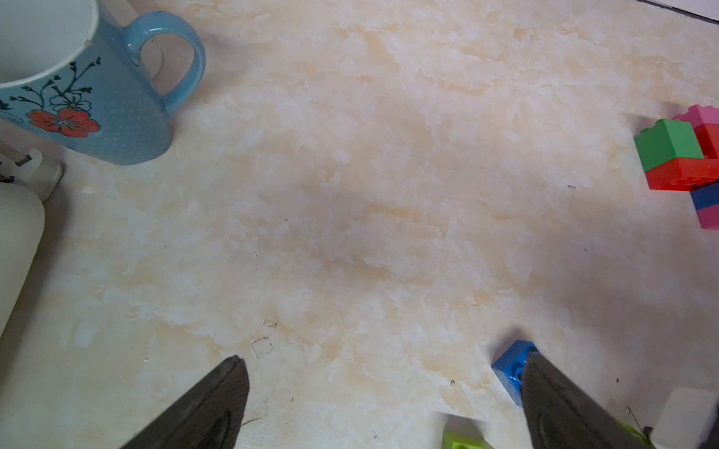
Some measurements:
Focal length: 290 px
How far off is point (530, 72) from whoever took this picture?
Options: 30.2cm | 46.5cm

30.2cm

Is point (347, 17) less than 50cm out from the lens?
Options: No | Yes

Yes

Work out how far point (186, 281) is from point (474, 251).
Options: 12.6cm | 22.9cm

22.9cm

